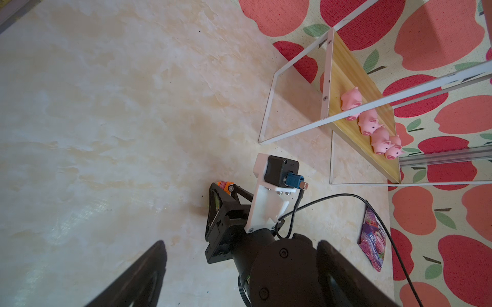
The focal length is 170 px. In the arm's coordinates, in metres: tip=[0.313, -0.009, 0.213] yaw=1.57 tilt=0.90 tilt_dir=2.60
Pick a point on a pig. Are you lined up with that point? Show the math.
Pig: pixel (369, 124)
Going straight down, the gripper lands at: (167, 219)
Error right in the picture: about 0.285 m
Error up in the picture: about 0.143 m
Picture right, in the arm's axes = (cos(yaw), sin(yaw)) = (cos(1.57), sin(1.57)) = (0.001, 1.000)
Picture up, in the arm's axes = (-sin(yaw), cos(yaw)) = (-1.000, 0.001)
Move = error right * picture right + error up * picture up = 0.285 * (0.001, 1.000) + 0.143 * (-1.000, 0.001) = (-0.143, 0.285) m
Goal = tip + move = (0.313, -0.009) + (-0.143, 0.285) = (0.170, 0.276) m
Length of the move = sqrt((-0.143)^2 + 0.285^2) = 0.319 m
Lined up (within 0.02 m)? 0.319 >= 0.02, so no
